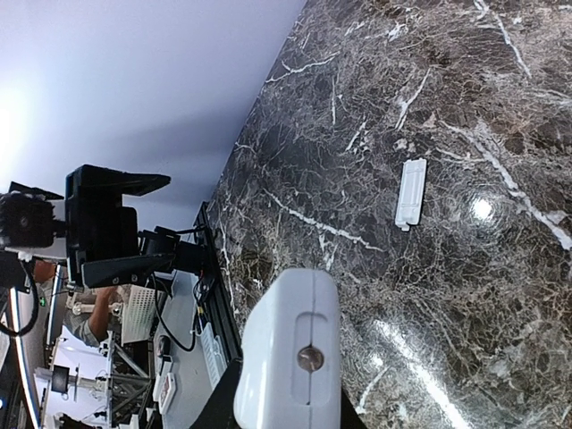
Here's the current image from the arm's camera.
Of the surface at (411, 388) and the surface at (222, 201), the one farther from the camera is the surface at (222, 201).
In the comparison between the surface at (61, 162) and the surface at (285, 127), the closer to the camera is the surface at (285, 127).
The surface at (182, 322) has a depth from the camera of 27 in.
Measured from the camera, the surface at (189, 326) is 25 in away.
